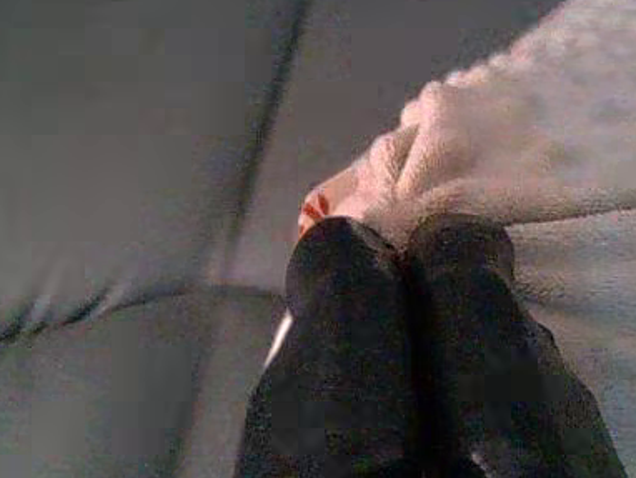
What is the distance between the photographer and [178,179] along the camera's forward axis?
33.8cm

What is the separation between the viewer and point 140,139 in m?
0.36

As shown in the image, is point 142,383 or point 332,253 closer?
point 332,253

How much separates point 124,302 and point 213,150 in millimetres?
89

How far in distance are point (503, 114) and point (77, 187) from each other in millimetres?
276

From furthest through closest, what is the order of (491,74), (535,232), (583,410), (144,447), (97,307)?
(97,307)
(144,447)
(491,74)
(535,232)
(583,410)

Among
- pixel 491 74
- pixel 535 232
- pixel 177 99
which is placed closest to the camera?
pixel 535 232

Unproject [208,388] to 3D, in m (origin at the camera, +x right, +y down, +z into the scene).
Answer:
(-0.042, 0.058, 0.269)

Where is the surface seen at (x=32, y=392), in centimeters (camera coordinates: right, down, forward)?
(-11.7, 6.3, 28.5)

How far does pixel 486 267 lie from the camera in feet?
0.26

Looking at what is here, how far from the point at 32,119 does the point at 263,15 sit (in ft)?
0.47

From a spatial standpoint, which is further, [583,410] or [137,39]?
[137,39]

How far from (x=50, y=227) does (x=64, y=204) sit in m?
0.01

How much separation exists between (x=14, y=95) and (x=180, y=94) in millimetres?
105

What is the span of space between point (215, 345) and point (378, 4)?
220 mm

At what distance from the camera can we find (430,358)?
6.9cm

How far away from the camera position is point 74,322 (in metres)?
0.31

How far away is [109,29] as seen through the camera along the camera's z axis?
41.4 cm

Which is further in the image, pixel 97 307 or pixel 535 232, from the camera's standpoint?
pixel 97 307

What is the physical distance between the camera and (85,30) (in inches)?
16.49

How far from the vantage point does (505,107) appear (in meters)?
0.12

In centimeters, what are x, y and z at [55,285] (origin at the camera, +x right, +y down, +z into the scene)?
(-12.0, 2.1, 31.9)

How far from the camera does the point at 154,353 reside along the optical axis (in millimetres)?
285
